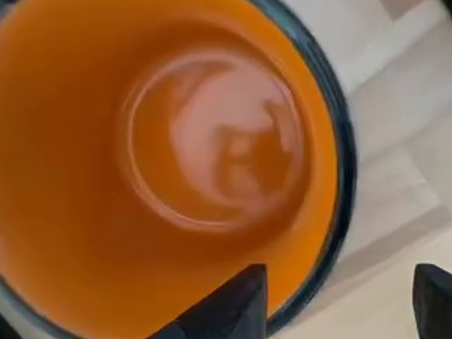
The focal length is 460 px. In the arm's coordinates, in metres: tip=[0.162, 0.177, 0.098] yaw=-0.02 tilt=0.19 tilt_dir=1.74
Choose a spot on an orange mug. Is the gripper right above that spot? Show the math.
Orange mug: pixel (146, 161)
Spot straight below the gripper: (336, 264)
Offset right in the image ~ -0.080 m
Offset up in the image ~ 0.021 m
Image right, in the arm's axes = (cos(yaw), sin(yaw)) = (cos(-0.02), sin(-0.02)) = (1.000, -0.020)
Image up, in the arm's axes = (-sin(yaw), cos(yaw)) = (0.020, 1.000)
Move = offset right * image right + offset up * image up = -0.080 * (1.000, -0.020) + 0.021 * (0.020, 1.000) = (-0.080, 0.023) m
Target = tip + move = (0.162, 0.177) + (-0.080, 0.023) = (0.082, 0.200) m
Length of the move = sqrt((-0.080)**2 + 0.023**2) = 0.083 m
Lined up (within 0.02 m)? 0.083 >= 0.02, so no
